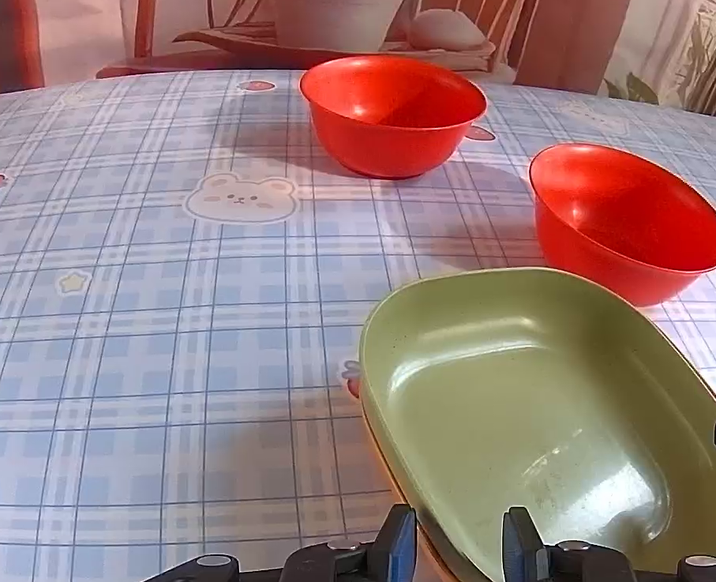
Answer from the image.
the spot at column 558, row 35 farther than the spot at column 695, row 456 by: 45 cm
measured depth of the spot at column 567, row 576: 9 cm
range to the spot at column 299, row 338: 27 cm
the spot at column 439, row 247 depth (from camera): 33 cm
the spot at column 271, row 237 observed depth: 33 cm
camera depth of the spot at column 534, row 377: 23 cm
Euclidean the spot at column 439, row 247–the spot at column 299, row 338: 10 cm
